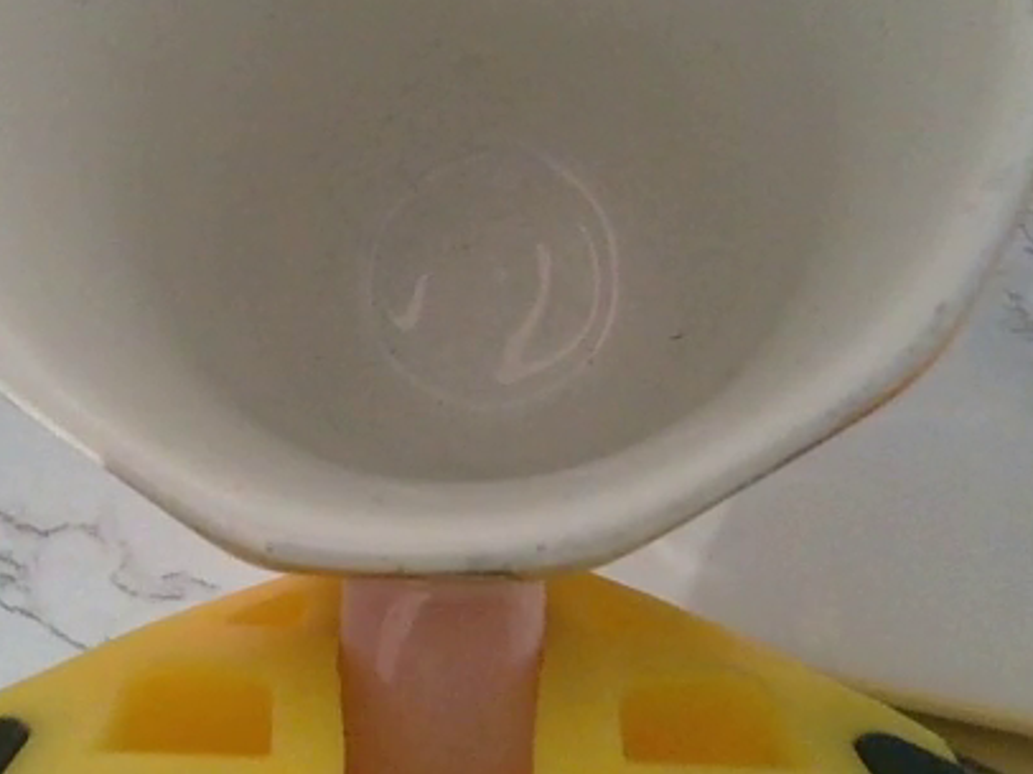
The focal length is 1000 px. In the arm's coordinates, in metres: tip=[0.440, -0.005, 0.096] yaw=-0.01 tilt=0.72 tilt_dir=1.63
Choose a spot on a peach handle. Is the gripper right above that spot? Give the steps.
Peach handle: at (436, 724)
Going straight down, the gripper lands at: (441, 622)
Gap right in the picture ≈ 0.001 m
Gap up in the picture ≈ -0.006 m
Picture right, in the arm's axes = (cos(yaw), sin(yaw)) = (cos(-0.01), sin(-0.01)) = (1.000, -0.010)
Picture up, in the arm's axes = (-sin(yaw), cos(yaw)) = (0.010, 1.000)
Move = gap right × picture right + gap up × picture up = 0.001 × (1.000, -0.010) + (-0.006) × (0.010, 1.000) = (0.001, -0.006) m
Target = tip + move = (0.440, -0.005) + (0.001, -0.006) = (0.441, -0.011) m
Distance to move = √(0.001² + (-0.006)²) = 0.006 m
Lined up (within 0.02 m)? 0.006 < 0.02, so yes
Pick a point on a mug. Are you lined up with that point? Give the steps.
Mug: at (461, 138)
Going straight down, the gripper lands at: (441, 622)
Gap right in the picture ≈ 0.000 m
Gap up in the picture ≈ 0.060 m
Picture right, in the arm's axes = (cos(yaw), sin(yaw)) = (cos(-0.01), sin(-0.01)) = (1.000, -0.010)
Picture up, in the arm's axes = (-sin(yaw), cos(yaw)) = (0.010, 1.000)
Move = gap right × picture right + gap up × picture up = 0.000 × (1.000, -0.010) + 0.060 × (0.010, 1.000) = (0.001, 0.060) m
Target = tip + move = (0.440, -0.005) + (0.001, 0.060) = (0.441, 0.055) m
Distance to move = √(0.001² + 0.060²) = 0.060 m
Lined up (within 0.02 m)? 0.060 ≥ 0.02, so no
